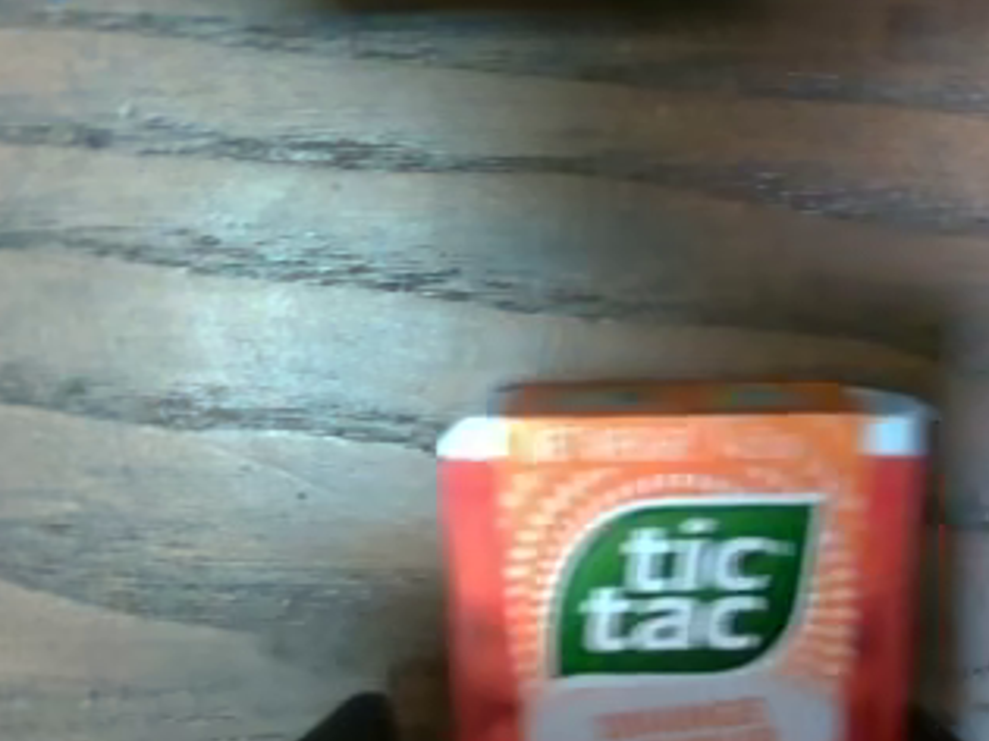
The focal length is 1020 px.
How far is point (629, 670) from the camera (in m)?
0.080
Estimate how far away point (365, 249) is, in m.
0.093
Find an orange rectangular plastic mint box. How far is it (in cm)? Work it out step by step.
Position in the image: (682, 516)
Edge pixels: (453, 667), (908, 667)
Size in the image = 908 − 453 = 455 px
Physical size ≈ 3.6 cm
Depth = focal length × physical size ÷ size in the image = 1020 × 3.6 ÷ 455 = 8.1 cm
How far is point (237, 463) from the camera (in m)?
0.095
